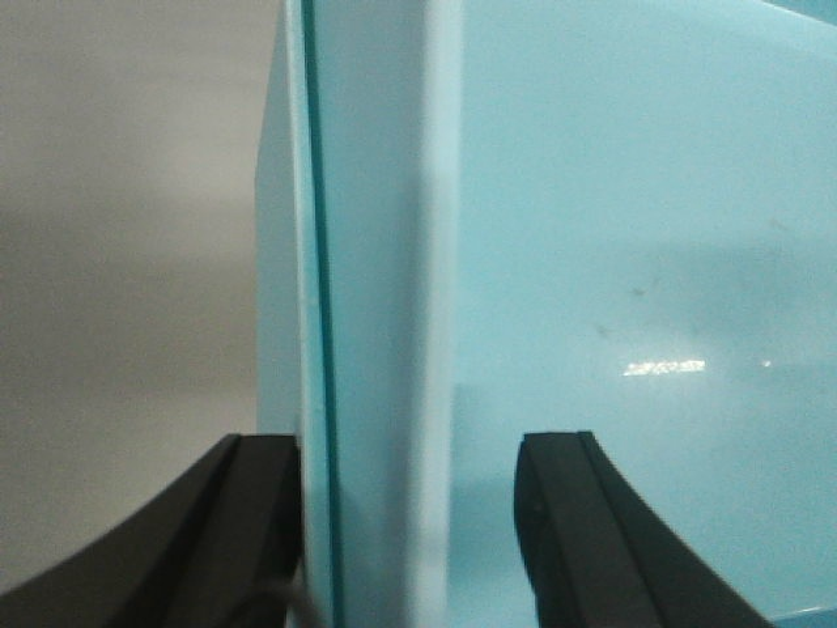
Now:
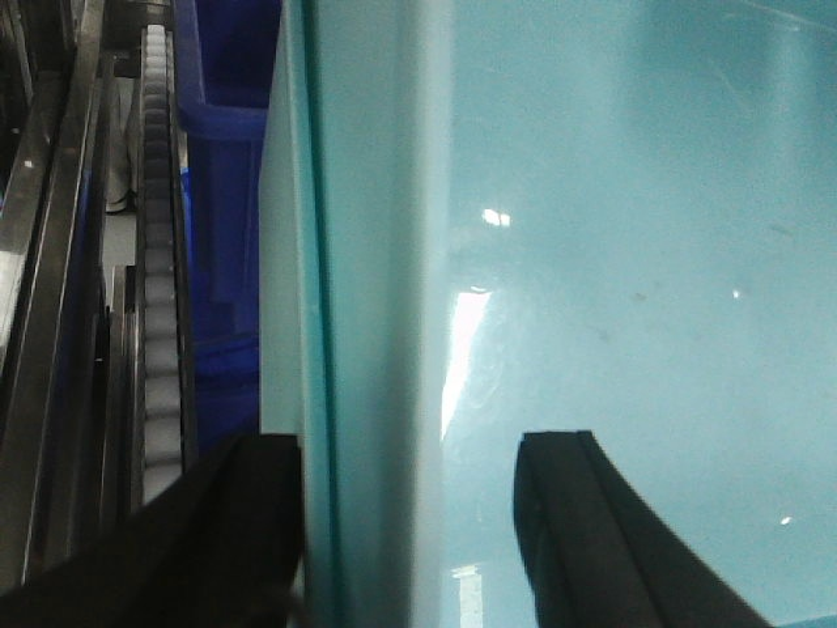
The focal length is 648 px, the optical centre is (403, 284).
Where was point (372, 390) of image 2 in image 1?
[370, 367]
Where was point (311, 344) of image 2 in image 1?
[309, 323]
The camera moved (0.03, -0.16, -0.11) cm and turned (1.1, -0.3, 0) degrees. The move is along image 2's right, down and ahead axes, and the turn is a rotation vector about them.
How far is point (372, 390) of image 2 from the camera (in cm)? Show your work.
Same point in image 1: (370, 367)
Lens distortion: small
With the camera's turn undone = (370, 367) rotated by (-1.1, 0.3, 0) degrees = (373, 380)
Shift in y = 380 - 390 = -10 px
Pixels from centre = 380 - 284 = 96 px
Depth = (focal length * move down - pixels from centre * move ahead) / shift = (648 * (-0.16) - 96 * (-0.11)) / (-10) = (-103.68 - (-10.56)) / (-10) = -93.12 / (-10) = 9.3 cm
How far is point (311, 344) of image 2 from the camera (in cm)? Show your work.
Same point in image 1: (309, 323)
Lens distortion: small
With the camera's turn undone = (309, 323) rotated by (-1.1, 0.3, 0) degrees = (312, 335)
Shift in y = 335 - 344 = -9 px, too small to triangulate
Depth: about 11.7 cm
